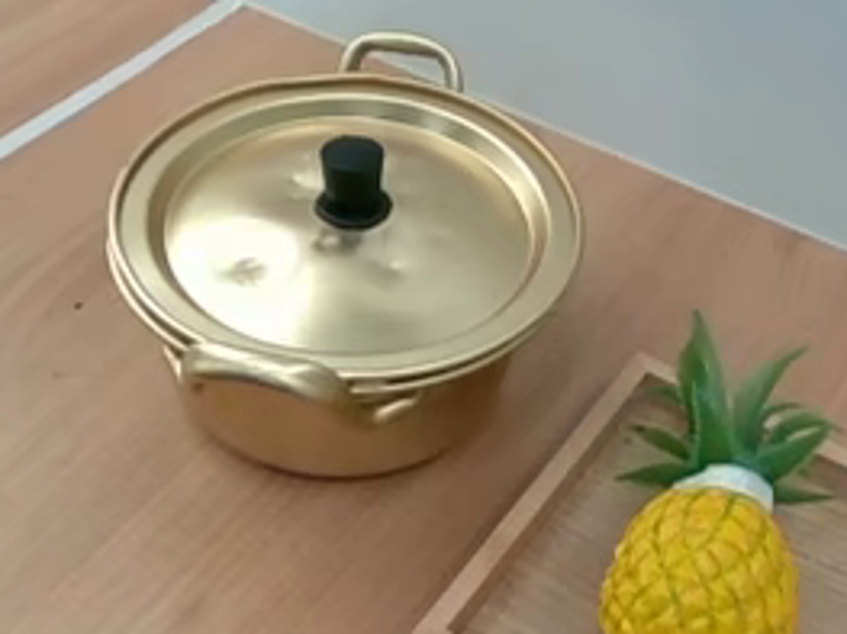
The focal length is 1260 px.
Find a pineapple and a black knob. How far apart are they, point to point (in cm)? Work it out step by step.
Pineapple: pixel (703, 587), depth ≈ 36.4 cm
Black knob: pixel (352, 201), depth ≈ 44.2 cm
Difference across the image ≈ 16.4 cm
Depth difference = 44.2 - 36.4 = 7.8 cm
Straight-line distance = √(difference across the image² + depth difference²) = √(16.4² + 7.8²) = 18.2 cm
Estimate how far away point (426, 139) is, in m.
0.498
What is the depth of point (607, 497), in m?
0.459
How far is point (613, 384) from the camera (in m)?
0.479
